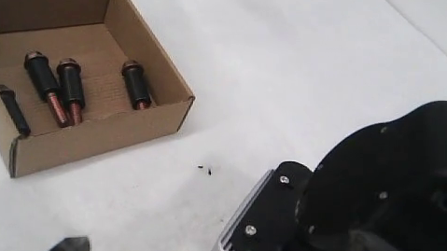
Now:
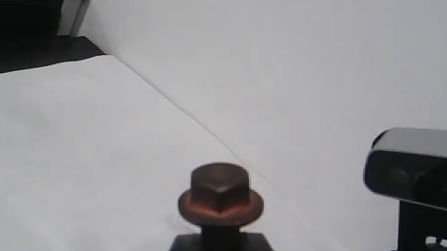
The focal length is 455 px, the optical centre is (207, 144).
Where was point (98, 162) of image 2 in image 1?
[332, 71]
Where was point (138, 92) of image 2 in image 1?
[371, 5]
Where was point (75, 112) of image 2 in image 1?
[309, 17]
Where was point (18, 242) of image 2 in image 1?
[262, 132]
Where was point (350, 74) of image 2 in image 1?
out of view
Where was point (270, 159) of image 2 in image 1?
out of view
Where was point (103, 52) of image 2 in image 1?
out of view
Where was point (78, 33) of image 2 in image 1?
out of view
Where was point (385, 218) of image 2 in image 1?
out of view
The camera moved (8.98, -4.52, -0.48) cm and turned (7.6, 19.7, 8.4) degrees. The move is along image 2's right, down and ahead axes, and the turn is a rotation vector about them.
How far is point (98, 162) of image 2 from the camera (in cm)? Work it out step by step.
Same point in image 1: (332, 71)
Lens distortion: small
Without the rotation = (332, 71) rotated by (-7.6, -19.7, -8.4) degrees = (165, 128)
Shift in x = 165 - 98 = 67 px
Pixels from centre = 165 - 207 = -42 px
Depth = (focal length × move right - pixels from centre × move ahead) / shift = (455 × 8.98 - (-42) × (-0.48)) / 67 = (4085.9 - 20.16) / 67 = 4065.74 / 67 = 60.7 cm
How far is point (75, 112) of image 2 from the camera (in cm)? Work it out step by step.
Same point in image 1: (309, 17)
Lens distortion: small
Without the rotation = (309, 17) rotated by (-7.6, -19.7, -8.4) degrees = (136, 80)
Shift in x = 136 - 75 = 61 px
Pixels from centre = 136 - 207 = -71 px
Depth = (focal length × move right - pixels from centre × move ahead) / shift = (455 × 8.98 - (-71) × (-0.48)) / 61 = (4085.9 - 34.08) / 61 = 4051.82 / 61 = 66.4 cm
